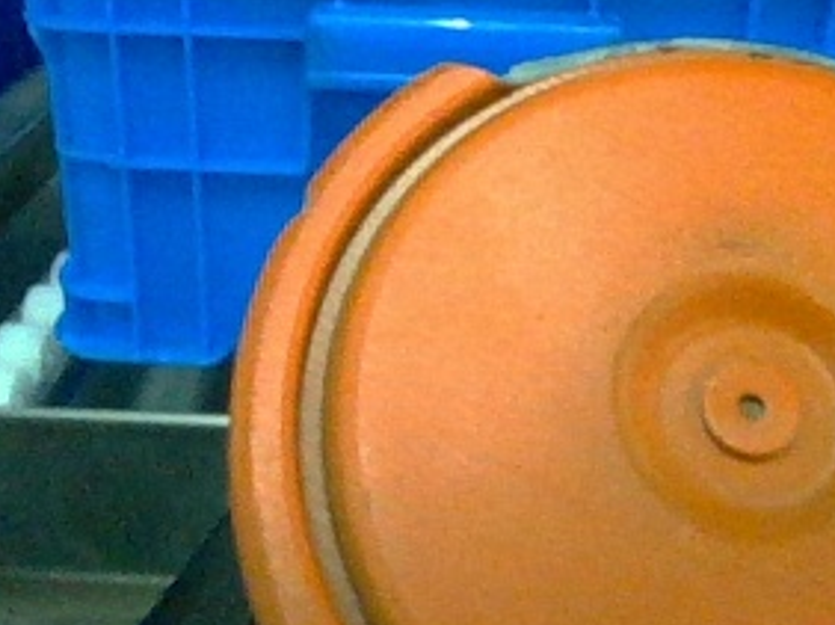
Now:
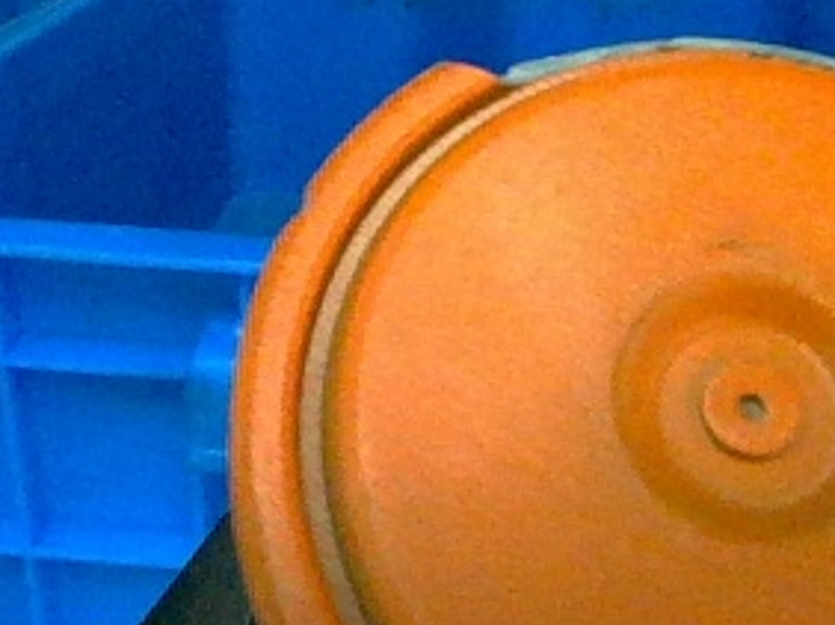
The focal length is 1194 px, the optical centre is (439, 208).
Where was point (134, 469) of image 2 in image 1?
[265, 108]
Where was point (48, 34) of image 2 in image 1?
out of view
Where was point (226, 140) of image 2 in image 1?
hidden
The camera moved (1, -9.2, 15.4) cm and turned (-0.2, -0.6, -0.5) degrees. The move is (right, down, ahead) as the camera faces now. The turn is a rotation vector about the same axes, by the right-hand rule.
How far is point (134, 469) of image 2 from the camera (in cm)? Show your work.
In image 1: (265, 108)
Lens distortion: small
Corrected for the turn = (265, 108) rotated by (0.2, 0.6, 0.5) degrees = (279, 102)
Parallax in y = 102 - 469 = -367 px
Pixels from centre = 102 - 208 = -106 px
Depth = (focal length * move down - pixels from centre * move ahead) / parallax = (1194 * (-9.2) - (-106) * 15.4) / (-367) = (-10984.8 - (-1632.4)) / (-367) = -9352.4 / (-367) = 25.5 cm
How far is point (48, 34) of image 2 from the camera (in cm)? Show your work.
In image 1: out of view, so can't triangulate
Depth by eye: about 39.5 cm
